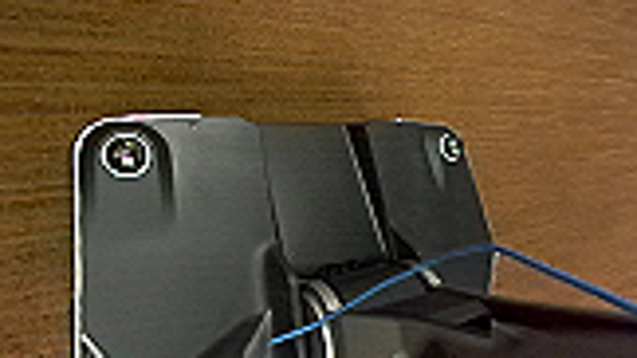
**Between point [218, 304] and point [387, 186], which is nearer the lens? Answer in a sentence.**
That's point [218, 304].

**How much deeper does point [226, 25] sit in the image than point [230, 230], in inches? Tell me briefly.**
14.6 inches, approximately.

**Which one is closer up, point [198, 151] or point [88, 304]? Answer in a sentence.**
The closer one is point [88, 304].

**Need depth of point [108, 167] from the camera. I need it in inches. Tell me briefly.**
Roughly 16.6 inches from the viewpoint.

